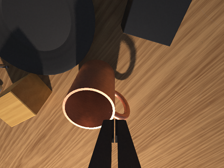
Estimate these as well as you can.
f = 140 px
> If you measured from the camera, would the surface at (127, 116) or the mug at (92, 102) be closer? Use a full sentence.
The nearer to the camera, of the surface at (127, 116) and the mug at (92, 102), is the surface at (127, 116).
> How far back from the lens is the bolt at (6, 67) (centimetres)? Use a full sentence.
In this image, the depth of the bolt at (6, 67) is roughly 26.5 cm.
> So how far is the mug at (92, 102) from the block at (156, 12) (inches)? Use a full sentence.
The straight-line distance between the mug at (92, 102) and the block at (156, 12) is 6.8 in.
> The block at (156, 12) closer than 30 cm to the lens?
yes
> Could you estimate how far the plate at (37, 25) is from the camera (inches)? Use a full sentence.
The plate at (37, 25) has a depth from the camera of 9.1 in.
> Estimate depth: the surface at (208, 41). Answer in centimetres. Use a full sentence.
In camera coordinates, the surface at (208, 41) has a depth of 24.2 cm.
